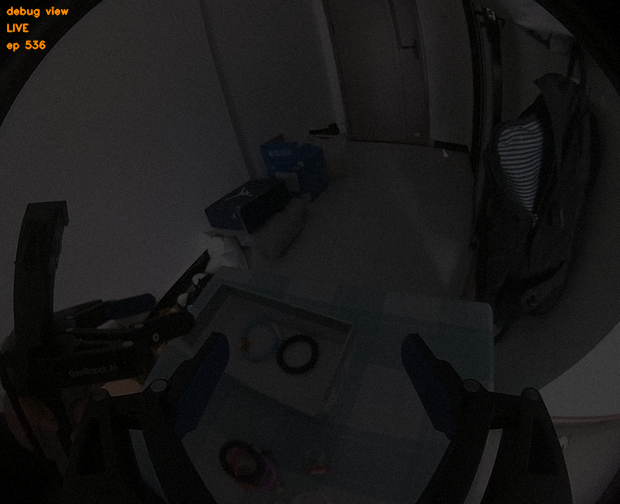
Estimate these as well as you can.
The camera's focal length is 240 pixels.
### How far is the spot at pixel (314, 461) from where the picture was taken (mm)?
Around 173 millimetres.

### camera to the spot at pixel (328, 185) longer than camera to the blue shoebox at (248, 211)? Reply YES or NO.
YES.

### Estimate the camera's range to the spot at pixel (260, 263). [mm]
Around 1060 millimetres.

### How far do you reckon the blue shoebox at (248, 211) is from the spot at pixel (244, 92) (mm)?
Around 777 millimetres.

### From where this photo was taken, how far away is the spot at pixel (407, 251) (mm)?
Around 965 millimetres.

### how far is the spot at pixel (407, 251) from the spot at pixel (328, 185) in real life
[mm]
Around 778 millimetres.

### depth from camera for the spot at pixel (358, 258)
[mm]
Around 986 millimetres.

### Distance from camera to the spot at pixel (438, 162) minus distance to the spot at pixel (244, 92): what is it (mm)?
Around 548 millimetres.

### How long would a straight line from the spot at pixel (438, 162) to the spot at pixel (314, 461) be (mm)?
Around 2003 millimetres.

